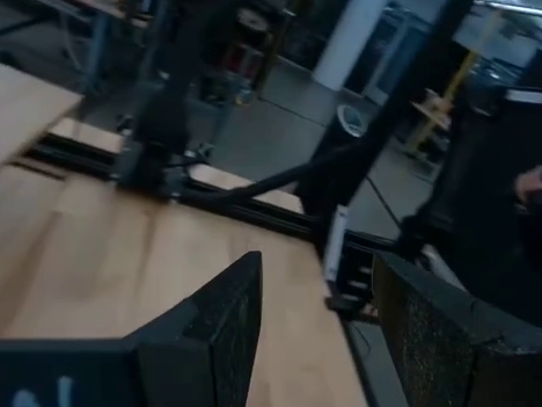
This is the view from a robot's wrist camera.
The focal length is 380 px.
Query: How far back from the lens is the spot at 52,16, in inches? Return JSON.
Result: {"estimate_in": 138.8}
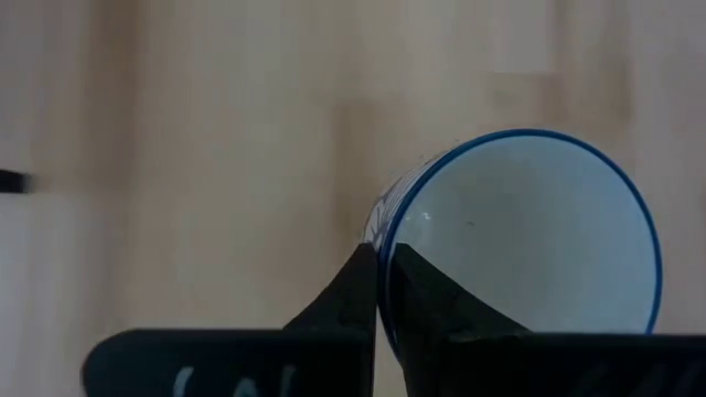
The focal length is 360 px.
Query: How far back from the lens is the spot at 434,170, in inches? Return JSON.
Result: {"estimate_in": 4.2}
